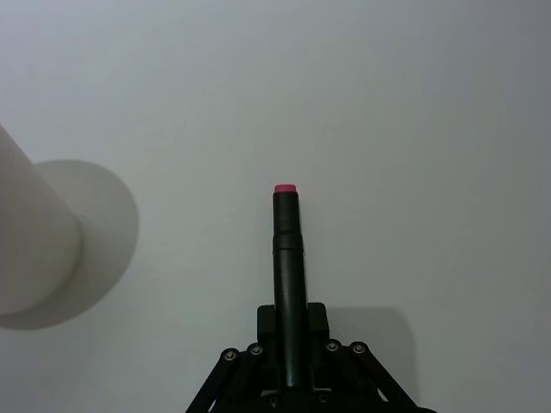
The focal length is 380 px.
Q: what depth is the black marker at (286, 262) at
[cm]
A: 16.5
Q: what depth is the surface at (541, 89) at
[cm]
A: 27.4
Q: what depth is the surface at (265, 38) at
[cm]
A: 28.9
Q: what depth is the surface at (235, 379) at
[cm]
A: 13.0
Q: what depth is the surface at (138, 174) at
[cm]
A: 24.2
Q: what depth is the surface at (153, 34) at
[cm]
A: 28.9
